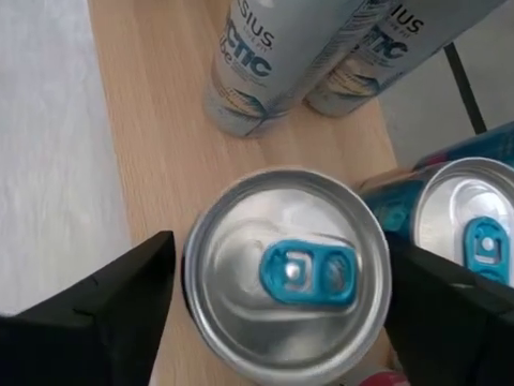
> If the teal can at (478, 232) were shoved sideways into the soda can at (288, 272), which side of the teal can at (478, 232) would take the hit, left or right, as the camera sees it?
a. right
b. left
b
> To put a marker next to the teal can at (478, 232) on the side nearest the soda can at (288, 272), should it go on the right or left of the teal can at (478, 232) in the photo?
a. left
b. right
a
